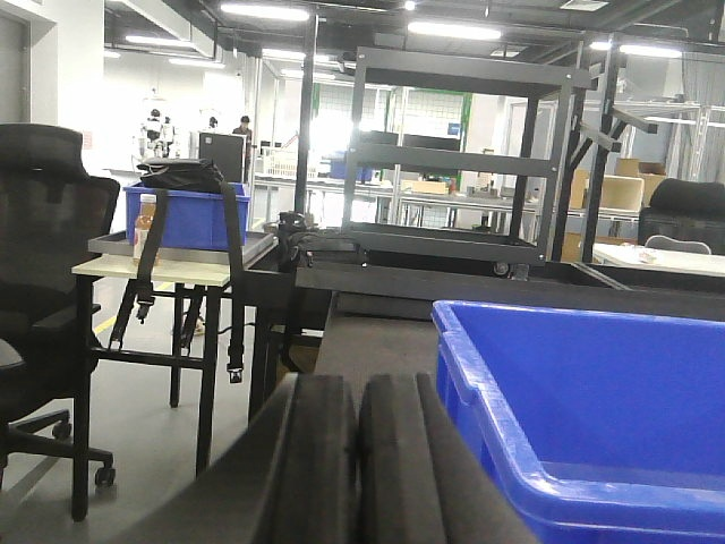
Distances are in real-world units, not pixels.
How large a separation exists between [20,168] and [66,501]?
1128mm

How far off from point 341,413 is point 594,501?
0.23 metres

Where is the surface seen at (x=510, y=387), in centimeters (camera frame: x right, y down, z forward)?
(17.7, 15.2, 61.5)

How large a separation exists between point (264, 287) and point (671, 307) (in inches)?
42.22

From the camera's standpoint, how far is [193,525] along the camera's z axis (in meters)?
0.07

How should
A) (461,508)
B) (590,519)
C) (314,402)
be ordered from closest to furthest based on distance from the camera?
(461,508) < (314,402) < (590,519)

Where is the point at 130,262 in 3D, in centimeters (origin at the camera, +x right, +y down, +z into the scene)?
(-66.4, 4.4, 172.1)

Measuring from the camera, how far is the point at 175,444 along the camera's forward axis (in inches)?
89.87

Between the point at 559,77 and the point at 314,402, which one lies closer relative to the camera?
the point at 314,402

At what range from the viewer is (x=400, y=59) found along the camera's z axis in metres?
1.79

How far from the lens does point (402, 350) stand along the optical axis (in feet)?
3.24

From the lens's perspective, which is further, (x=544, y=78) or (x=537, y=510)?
(x=544, y=78)

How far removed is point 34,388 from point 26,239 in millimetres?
549

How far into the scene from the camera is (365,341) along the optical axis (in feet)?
3.38

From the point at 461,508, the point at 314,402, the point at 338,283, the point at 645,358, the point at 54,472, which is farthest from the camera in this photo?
the point at 54,472

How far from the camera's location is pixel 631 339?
0.58 m

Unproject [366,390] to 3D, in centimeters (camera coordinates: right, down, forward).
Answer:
(0.3, 2.7, 10.4)

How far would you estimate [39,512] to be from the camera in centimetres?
180.8

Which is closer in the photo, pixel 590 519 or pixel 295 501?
pixel 295 501

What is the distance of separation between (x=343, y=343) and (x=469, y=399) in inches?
25.05

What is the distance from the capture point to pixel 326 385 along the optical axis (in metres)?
0.10

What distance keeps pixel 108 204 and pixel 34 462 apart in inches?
39.77

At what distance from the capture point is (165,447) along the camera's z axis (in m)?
2.26
